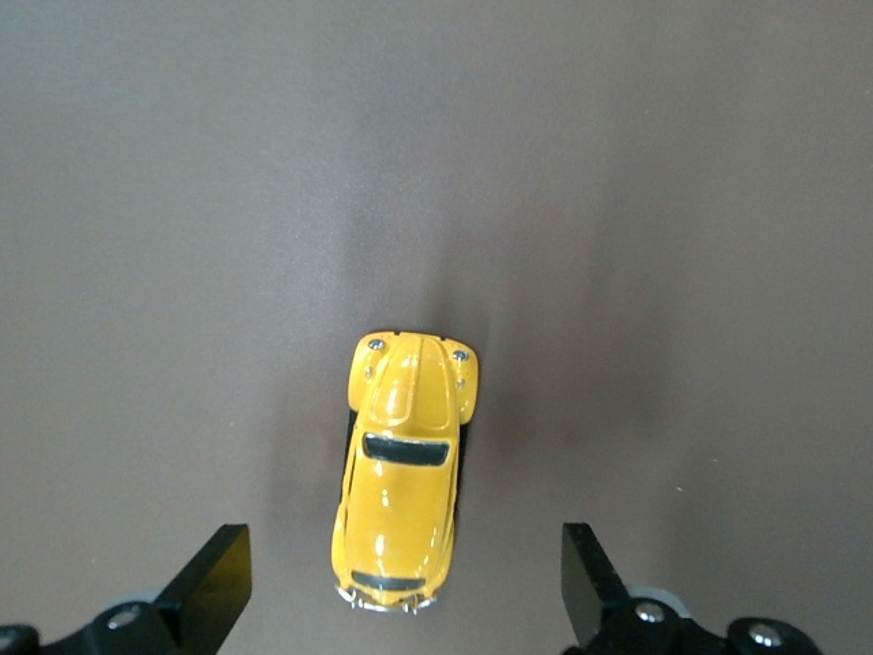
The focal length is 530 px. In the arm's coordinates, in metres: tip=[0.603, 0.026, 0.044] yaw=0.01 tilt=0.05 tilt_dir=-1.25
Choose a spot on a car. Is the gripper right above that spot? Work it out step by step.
Car: at (401, 471)
Where the gripper would land: (409, 508)
Error right in the picture: about -0.003 m
Error up in the picture: about 0.014 m
Picture right, in the arm's axes = (cos(yaw), sin(yaw)) = (cos(0.01), sin(0.01)) = (1.000, 0.010)
Picture up, in the arm's axes = (-sin(yaw), cos(yaw)) = (-0.010, 1.000)
Move = error right * picture right + error up * picture up = -0.003 * (1.000, 0.010) + 0.014 * (-0.010, 1.000) = (-0.003, 0.014) m
Target = tip + move = (0.603, 0.026) + (-0.003, 0.014) = (0.600, 0.040) m
Length of the move = sqrt((-0.003)^2 + 0.014^2) = 0.014 m
Lined up (within 0.02 m)? 0.014 < 0.02, so yes
